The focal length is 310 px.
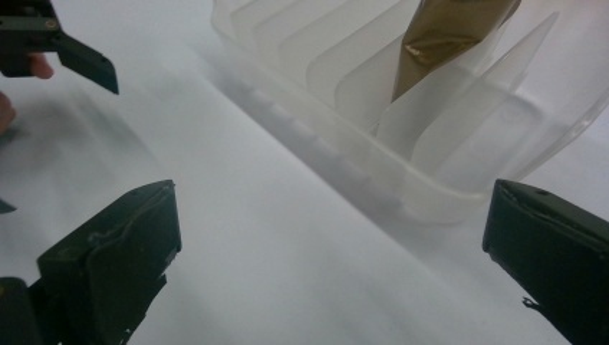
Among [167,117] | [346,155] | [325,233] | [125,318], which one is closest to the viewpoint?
[125,318]

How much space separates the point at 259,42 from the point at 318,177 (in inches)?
3.88

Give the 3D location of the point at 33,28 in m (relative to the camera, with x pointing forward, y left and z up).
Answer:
(0.179, 0.156, 0.083)

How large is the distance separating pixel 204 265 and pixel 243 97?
0.448 ft

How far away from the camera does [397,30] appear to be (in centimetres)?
20.1

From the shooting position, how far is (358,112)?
0.185 m

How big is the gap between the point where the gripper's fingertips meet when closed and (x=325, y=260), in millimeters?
80

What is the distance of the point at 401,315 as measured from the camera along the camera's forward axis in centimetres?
16.1

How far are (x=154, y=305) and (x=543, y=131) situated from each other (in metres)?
0.270

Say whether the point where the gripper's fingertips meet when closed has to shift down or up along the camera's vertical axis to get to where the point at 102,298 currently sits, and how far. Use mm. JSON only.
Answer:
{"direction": "down", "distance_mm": 17}

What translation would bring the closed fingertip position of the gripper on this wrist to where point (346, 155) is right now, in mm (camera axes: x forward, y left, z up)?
(98, -20, 17)

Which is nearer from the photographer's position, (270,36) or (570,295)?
(570,295)

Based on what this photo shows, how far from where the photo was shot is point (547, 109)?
0.713 ft

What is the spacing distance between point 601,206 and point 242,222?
0.700 ft

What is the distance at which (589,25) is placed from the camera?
175 mm

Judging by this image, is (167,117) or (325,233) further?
(167,117)

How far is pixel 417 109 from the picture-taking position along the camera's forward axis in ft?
0.547

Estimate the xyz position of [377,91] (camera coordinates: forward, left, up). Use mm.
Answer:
(185, -43, 48)

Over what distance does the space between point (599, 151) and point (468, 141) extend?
0.079 meters

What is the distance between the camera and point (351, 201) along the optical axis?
197 mm

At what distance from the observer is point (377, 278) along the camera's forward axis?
0.171 meters

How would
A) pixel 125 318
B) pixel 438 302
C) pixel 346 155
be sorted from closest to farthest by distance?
1. pixel 125 318
2. pixel 438 302
3. pixel 346 155

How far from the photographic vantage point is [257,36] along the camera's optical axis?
21.0 cm

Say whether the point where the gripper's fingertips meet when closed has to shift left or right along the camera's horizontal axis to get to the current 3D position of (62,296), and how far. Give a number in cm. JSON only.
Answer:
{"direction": "left", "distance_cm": 5.1}

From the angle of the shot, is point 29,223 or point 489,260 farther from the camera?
point 29,223

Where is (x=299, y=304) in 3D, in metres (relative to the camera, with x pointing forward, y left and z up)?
(0.169, 0.002, -0.071)

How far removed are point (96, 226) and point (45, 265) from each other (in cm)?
1.1
